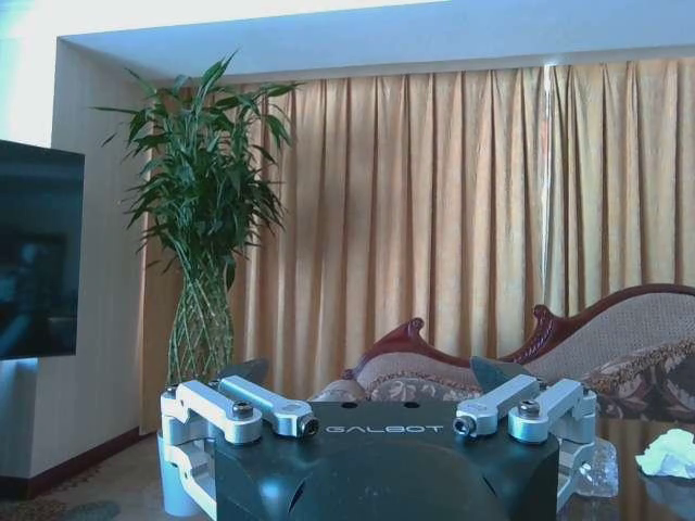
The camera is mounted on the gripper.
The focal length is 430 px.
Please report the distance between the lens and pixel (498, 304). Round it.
Around 2.5 meters.
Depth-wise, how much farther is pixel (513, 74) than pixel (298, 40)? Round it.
Roughly 0.4 meters farther from the camera.
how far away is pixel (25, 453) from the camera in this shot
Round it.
I'd estimate 2.1 meters.
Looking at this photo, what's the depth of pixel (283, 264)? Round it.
2.7 meters.
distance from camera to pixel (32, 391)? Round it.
The depth is 2.1 meters.
